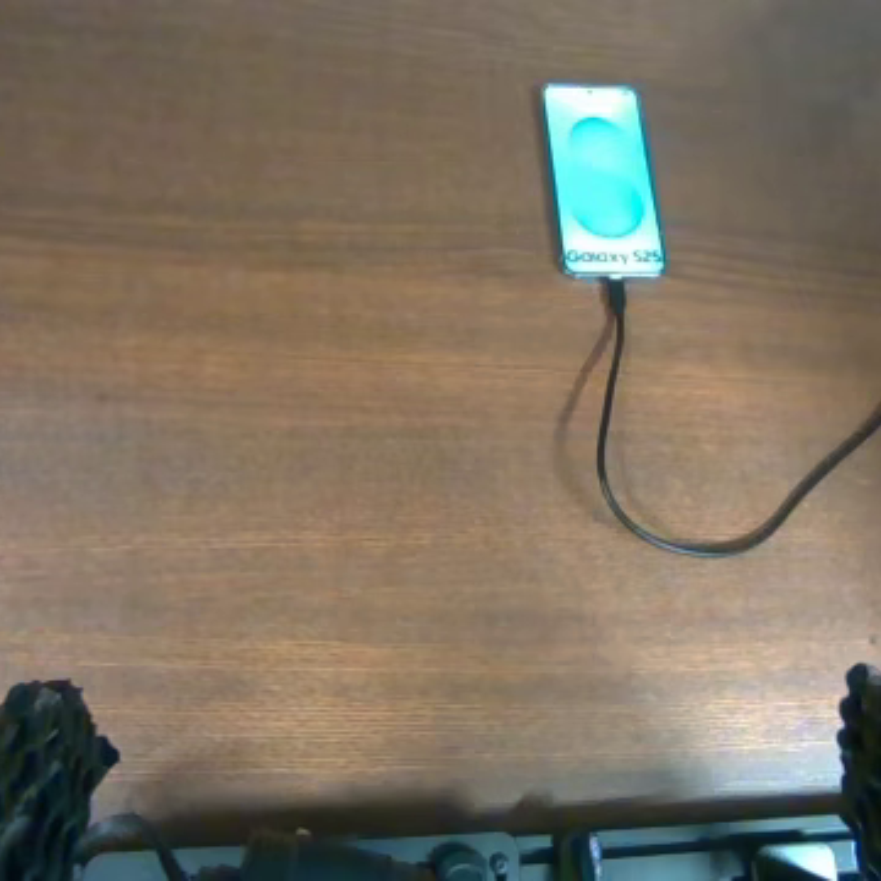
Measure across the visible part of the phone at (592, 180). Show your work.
Actual span ~ 6.8 cm
Endpoints: (555, 185), (650, 174)
Apparent span = sqrt((650 - 555)**2 + (185 - 174)**2) = 96 px
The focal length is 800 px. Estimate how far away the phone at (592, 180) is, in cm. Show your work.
Depth = focal length * actual span / apparent span = 800 * 6.8 / 96 = 56.7 cm
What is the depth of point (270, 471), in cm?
44.6
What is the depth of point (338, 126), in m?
0.517
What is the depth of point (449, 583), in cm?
44.5
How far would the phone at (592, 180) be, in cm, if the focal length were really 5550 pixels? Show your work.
Depth = focal length * actual span / apparent span = 5550 * 6.8 / 96 = 393.1 cm
